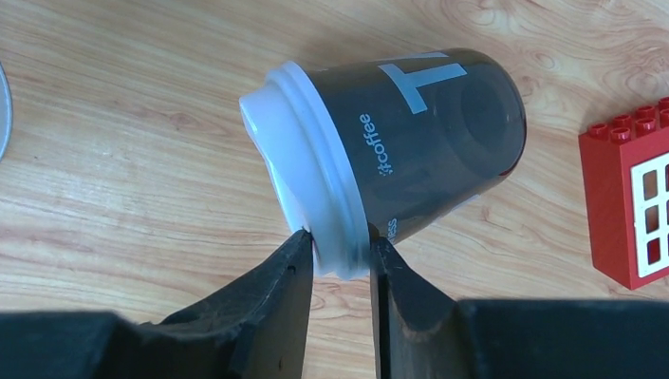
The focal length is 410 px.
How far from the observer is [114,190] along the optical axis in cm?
20.3

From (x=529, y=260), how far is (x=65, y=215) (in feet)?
0.868

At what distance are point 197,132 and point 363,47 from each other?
9.1 centimetres

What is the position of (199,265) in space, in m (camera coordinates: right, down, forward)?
(-0.071, 0.041, 0.221)

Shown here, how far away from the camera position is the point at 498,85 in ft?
0.551

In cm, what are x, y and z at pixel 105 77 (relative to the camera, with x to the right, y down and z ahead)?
(-10.3, -5.0, 18.8)

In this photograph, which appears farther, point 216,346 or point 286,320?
point 286,320

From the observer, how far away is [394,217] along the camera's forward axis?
143mm

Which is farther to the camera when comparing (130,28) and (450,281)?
(450,281)

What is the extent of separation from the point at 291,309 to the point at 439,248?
15.5 centimetres

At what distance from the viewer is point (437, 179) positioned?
0.491ft

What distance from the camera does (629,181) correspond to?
0.701 ft

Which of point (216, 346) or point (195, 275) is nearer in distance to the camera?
point (216, 346)

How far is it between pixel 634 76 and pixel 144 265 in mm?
297

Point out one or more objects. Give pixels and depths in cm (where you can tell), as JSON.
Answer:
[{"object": "cup", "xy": [415, 147], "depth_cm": 14.4}, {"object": "white window", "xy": [661, 189]}]

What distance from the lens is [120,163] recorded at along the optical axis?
0.200 meters

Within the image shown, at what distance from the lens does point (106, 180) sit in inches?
7.92

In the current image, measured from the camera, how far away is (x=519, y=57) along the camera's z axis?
0.710ft
